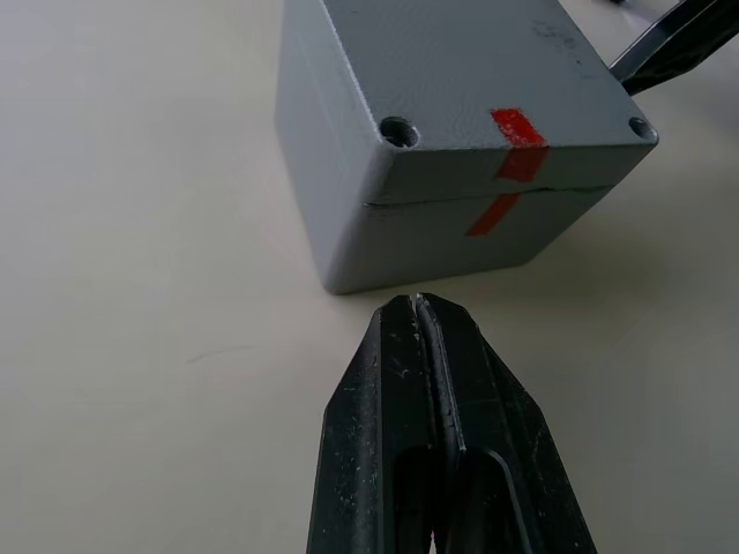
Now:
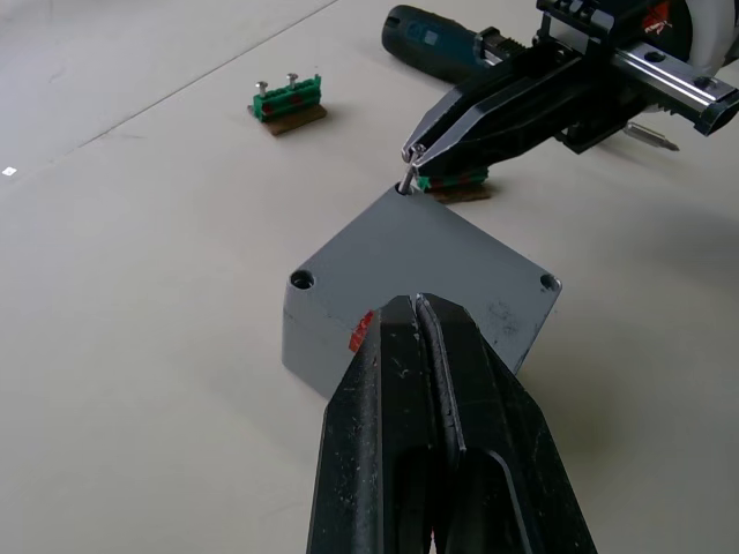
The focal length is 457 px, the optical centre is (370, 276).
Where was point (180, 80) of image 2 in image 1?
out of view
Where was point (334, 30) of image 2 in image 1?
out of view
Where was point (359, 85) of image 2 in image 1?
out of view
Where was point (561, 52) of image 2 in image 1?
out of view
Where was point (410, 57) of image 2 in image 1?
out of view
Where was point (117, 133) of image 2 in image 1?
out of view
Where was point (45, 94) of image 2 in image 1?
out of view
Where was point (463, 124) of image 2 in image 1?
out of view
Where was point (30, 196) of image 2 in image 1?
out of view
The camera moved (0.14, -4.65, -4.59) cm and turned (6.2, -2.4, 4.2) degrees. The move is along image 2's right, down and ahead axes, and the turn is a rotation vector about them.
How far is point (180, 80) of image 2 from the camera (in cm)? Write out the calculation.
Match in image 1: out of view, so can't triangulate
Estimated depth ≈ 29.5 cm
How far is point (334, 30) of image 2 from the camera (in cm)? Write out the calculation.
Match in image 1: out of view, so can't triangulate
Estimated depth ≈ 36.7 cm
